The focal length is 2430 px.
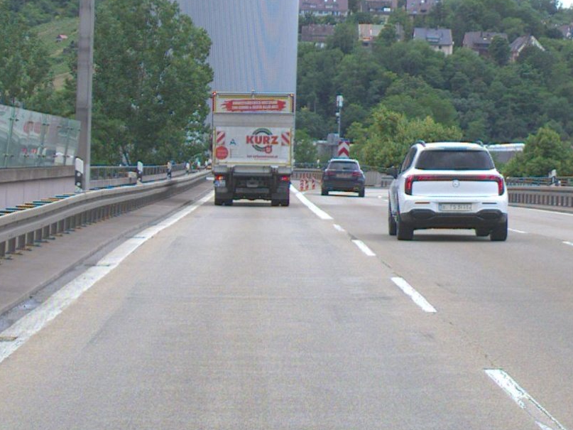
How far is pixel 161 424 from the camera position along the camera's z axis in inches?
543

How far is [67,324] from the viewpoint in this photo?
21.2 metres

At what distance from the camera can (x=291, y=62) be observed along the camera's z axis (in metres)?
75.2

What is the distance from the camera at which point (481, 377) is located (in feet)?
55.1

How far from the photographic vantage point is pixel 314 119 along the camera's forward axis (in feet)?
247

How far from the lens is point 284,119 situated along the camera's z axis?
75260 mm
